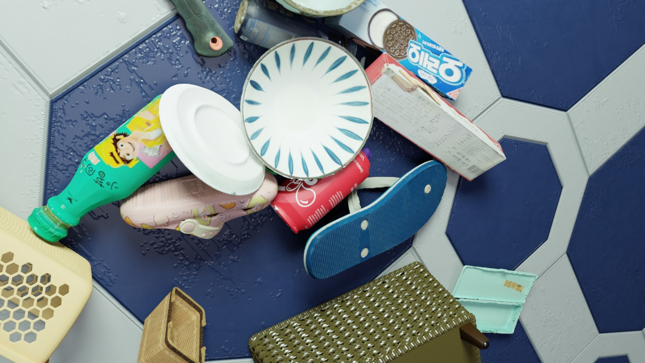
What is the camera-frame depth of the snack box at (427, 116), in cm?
69.1
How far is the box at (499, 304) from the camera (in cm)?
88.1
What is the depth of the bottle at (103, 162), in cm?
54.8
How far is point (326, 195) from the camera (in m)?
0.618
